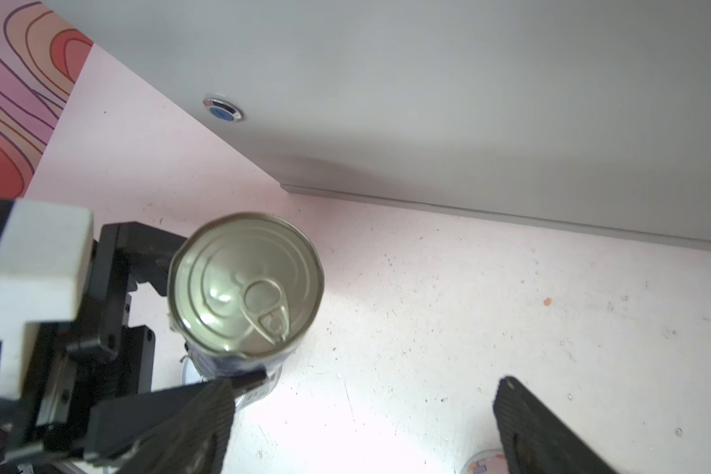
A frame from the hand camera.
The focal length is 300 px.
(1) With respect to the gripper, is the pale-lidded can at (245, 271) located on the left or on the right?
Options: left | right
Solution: left
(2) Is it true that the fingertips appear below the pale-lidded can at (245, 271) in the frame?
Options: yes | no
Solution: yes
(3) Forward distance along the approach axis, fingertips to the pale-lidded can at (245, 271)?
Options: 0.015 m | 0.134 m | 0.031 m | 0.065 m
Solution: 0.065 m
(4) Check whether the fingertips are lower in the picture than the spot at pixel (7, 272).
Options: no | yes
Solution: yes
